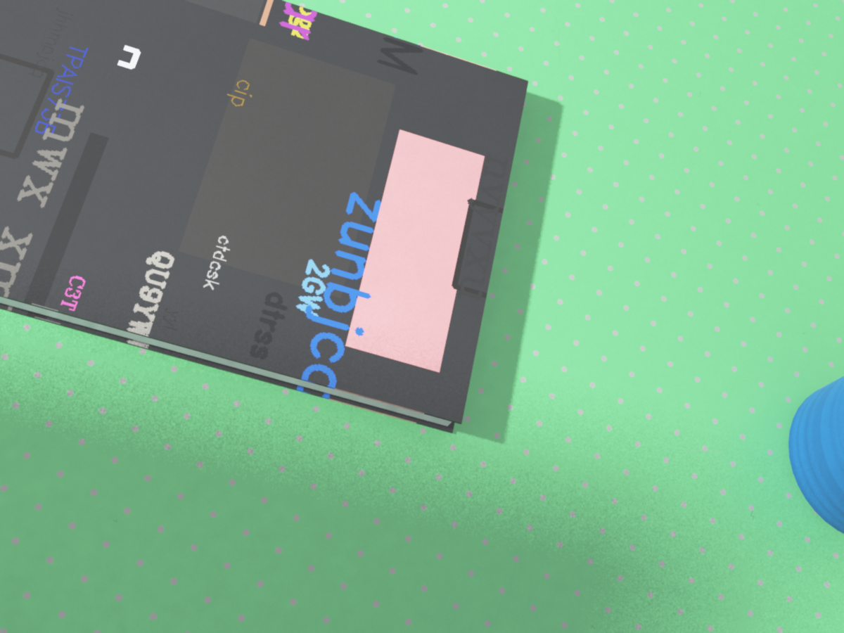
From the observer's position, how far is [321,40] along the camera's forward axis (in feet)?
1.18

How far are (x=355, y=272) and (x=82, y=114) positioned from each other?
0.10 meters

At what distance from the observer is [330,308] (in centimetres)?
32.6

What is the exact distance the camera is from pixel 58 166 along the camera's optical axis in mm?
321

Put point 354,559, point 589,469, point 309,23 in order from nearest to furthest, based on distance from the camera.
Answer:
point 354,559 < point 589,469 < point 309,23

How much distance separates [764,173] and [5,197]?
263mm

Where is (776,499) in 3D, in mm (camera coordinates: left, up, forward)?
(-115, -59, 351)

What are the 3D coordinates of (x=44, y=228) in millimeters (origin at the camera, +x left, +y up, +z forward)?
(109, 25, 313)

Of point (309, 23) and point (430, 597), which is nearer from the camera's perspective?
point (430, 597)

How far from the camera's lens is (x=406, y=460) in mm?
325

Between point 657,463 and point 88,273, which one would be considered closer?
point 88,273

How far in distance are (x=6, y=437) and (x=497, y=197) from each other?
0.17 meters

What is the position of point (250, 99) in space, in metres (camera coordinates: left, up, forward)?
(0.055, 0.069, 0.346)

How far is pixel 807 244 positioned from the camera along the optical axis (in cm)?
39.2

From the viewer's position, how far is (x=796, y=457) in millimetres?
353

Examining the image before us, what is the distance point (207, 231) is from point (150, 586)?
104 mm

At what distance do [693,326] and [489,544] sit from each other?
0.11 metres

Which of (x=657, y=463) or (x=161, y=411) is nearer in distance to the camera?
(x=161, y=411)

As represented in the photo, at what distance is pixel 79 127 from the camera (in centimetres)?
32.8

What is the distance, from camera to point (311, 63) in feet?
1.17

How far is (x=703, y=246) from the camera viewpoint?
38.1 centimetres

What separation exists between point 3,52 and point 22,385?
0.342ft

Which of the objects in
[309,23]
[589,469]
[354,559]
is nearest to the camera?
[354,559]
